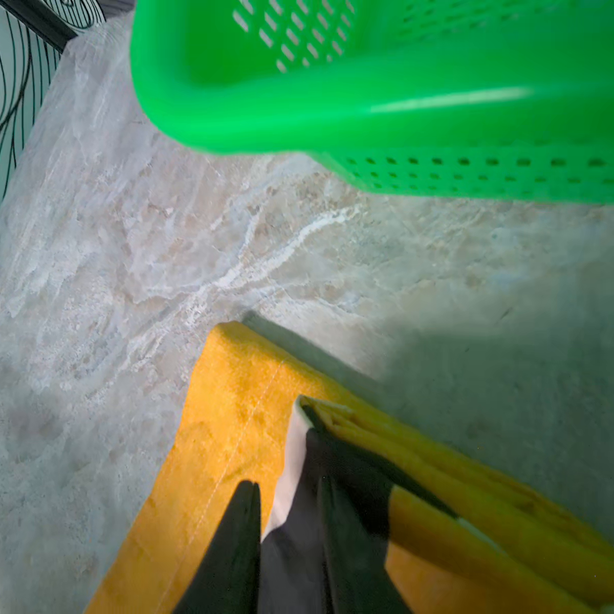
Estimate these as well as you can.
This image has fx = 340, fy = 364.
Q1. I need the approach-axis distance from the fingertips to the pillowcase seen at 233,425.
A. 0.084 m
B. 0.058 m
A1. B

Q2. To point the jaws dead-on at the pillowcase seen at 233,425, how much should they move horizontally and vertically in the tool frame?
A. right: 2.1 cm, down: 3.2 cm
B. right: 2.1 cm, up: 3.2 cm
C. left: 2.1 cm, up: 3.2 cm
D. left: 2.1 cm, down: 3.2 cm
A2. D

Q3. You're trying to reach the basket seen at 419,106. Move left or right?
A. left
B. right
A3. B

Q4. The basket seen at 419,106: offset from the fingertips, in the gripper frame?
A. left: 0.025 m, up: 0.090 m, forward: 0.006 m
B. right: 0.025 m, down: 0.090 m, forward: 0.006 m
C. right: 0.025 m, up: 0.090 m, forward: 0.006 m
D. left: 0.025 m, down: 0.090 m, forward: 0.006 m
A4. C

